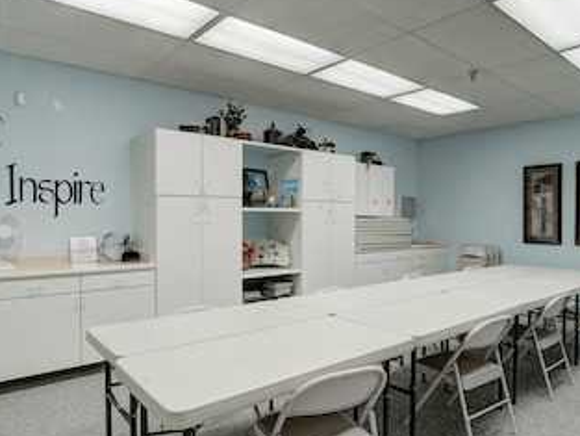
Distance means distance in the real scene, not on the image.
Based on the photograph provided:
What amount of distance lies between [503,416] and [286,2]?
313 centimetres

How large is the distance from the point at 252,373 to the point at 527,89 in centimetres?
435

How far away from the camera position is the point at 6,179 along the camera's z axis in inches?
145

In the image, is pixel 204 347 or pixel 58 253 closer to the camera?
pixel 204 347

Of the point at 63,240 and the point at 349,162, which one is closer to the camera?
the point at 63,240

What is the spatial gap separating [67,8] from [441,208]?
228 inches

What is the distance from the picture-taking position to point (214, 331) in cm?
212

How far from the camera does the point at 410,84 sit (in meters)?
4.34

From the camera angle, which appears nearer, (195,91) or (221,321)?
(221,321)

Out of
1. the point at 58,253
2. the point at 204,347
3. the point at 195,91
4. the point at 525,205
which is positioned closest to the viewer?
the point at 204,347

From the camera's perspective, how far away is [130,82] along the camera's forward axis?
14.1 feet

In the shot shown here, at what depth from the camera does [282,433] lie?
1767 millimetres

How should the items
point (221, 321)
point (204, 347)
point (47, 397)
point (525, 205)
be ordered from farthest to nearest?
point (525, 205) → point (47, 397) → point (221, 321) → point (204, 347)

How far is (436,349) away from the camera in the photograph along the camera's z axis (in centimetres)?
432

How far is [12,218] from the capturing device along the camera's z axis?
353 cm

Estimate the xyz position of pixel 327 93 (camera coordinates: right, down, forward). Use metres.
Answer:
(0.43, -1.39, 4.67)

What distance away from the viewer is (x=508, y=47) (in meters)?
3.31

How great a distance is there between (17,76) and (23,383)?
100.0 inches

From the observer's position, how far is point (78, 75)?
13.1 feet

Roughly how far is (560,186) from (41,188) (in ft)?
20.0

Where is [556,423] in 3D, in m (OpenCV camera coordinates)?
(1.76, 1.35, 2.65)

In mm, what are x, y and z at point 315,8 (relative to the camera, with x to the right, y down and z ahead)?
(183, -1391, 2774)

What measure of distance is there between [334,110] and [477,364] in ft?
12.1
